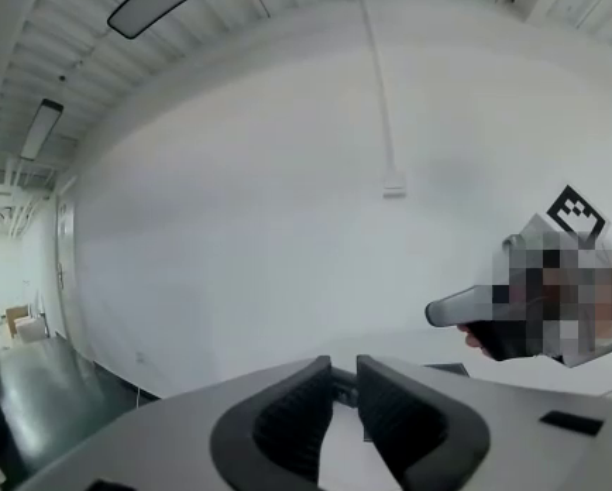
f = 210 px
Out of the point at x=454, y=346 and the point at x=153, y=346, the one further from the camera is the point at x=153, y=346.
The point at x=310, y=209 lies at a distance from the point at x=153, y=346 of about 56.0 in.
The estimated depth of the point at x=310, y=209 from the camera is 34.7 in.
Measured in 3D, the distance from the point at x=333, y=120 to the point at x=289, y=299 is 31.7 in.
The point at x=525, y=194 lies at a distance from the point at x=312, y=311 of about 41.0 in.
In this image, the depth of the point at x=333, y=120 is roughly 33.5 in.
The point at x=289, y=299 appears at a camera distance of 36.0 in.
